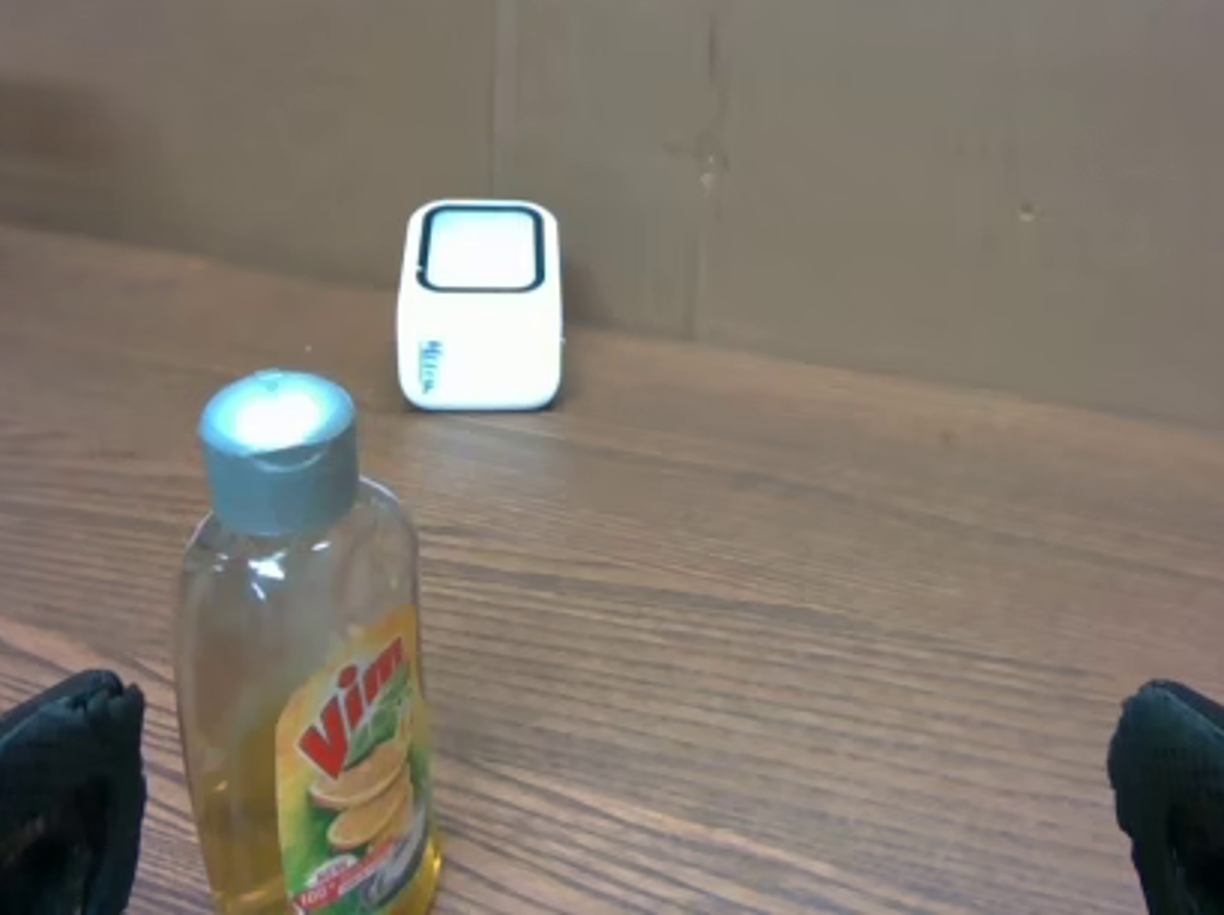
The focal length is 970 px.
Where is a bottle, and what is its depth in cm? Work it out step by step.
Location: (297, 626)
Edges: (177, 653), (418, 636)
Apparent size = √((418 − 177)² + (653 − 636)²) = 242 px
Actual size ≈ 5.4 cm
Distance = focal length × actual size / apparent size = 970 × 5.4 / 242 = 21.6 cm
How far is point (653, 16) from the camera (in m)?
0.59
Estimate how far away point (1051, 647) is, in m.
0.39
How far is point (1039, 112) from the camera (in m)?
0.54
